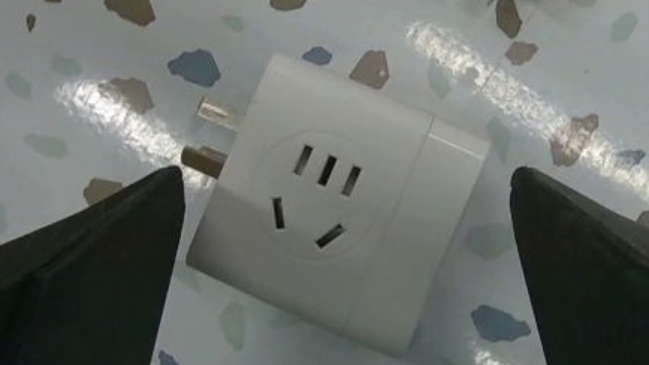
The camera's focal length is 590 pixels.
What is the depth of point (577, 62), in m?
0.198
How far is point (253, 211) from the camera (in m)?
0.144
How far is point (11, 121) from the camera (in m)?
0.210
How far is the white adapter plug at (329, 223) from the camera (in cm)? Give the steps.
Actual size ≈ 5.7 cm
Edges: (292, 312), (384, 96)
Apparent size = √((384 - 292)² + (312 - 96)²) = 235 px
Distance from the camera = focal length × actual size / apparent size = 590 × 5.7 / 235 = 14.3 cm
